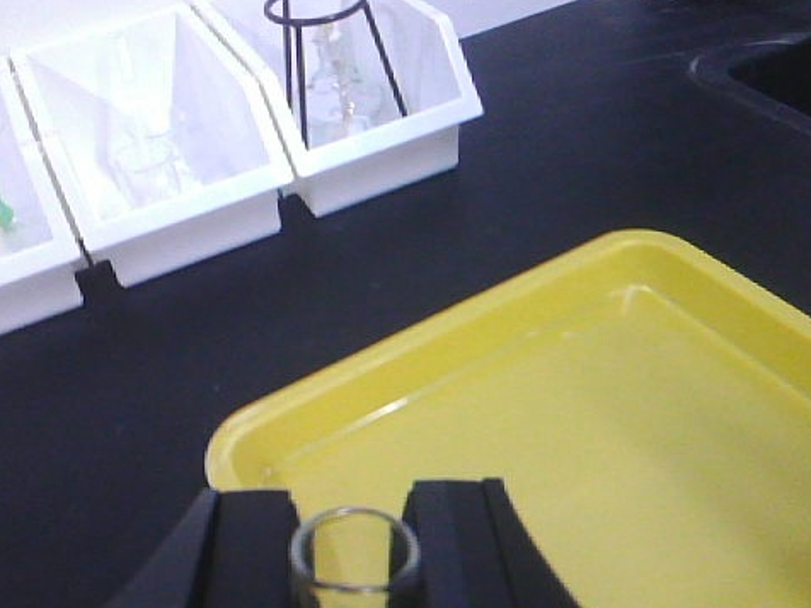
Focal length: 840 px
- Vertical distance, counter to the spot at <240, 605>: 292 mm
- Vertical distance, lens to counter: 374 mm
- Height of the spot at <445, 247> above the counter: 0 mm
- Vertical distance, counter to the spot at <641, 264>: 19 mm
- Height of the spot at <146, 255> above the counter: 24 mm
